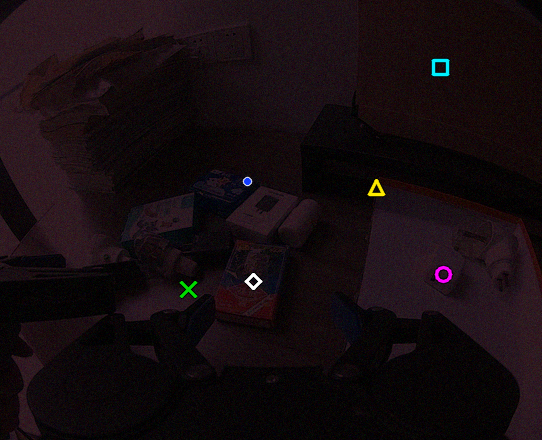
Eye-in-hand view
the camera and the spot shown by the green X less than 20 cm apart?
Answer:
No.
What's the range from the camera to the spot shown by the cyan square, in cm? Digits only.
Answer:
22.6
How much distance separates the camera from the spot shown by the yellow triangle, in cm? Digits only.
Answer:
29.4
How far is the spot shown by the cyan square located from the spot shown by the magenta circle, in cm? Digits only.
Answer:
27.5
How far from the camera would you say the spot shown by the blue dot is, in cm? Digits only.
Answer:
32.8
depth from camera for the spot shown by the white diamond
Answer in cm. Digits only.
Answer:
23.6
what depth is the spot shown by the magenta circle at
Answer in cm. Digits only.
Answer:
20.7
